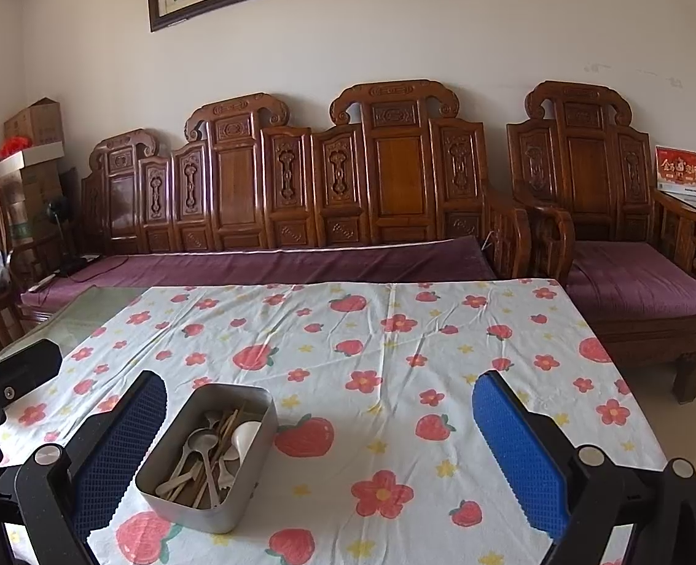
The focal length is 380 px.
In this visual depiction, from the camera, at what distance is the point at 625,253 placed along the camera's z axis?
113.2 centimetres

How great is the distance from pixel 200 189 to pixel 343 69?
0.835m

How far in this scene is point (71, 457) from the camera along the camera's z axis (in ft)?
0.216

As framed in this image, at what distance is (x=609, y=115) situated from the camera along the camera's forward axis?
1199 mm

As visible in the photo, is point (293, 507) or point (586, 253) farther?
point (586, 253)

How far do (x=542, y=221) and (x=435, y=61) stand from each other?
0.801m

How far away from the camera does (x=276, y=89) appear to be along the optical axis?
146.2 centimetres

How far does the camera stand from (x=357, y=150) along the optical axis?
145.3 cm

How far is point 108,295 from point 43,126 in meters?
1.530

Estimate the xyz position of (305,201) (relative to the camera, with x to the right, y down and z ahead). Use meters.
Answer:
(-0.172, -0.332, 1.527)

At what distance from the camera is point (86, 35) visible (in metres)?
1.430

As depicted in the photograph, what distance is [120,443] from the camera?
8.2 centimetres

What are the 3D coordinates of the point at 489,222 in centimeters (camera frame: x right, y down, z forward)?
(52.9, -21.8, 132.7)

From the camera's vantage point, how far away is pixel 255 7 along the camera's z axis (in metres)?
1.313

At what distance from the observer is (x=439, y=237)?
1456 mm

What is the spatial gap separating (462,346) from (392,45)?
4.150 feet

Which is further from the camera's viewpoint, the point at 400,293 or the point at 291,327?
the point at 400,293

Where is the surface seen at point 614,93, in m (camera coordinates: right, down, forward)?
(1.145, -0.772, 1.152)

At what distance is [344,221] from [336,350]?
0.929m

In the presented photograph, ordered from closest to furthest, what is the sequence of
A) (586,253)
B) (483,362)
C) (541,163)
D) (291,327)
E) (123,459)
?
(123,459), (483,362), (291,327), (586,253), (541,163)

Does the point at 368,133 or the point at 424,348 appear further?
the point at 368,133

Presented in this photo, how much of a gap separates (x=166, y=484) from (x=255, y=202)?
4.406 ft

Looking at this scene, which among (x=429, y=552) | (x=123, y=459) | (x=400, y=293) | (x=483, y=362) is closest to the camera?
(x=123, y=459)
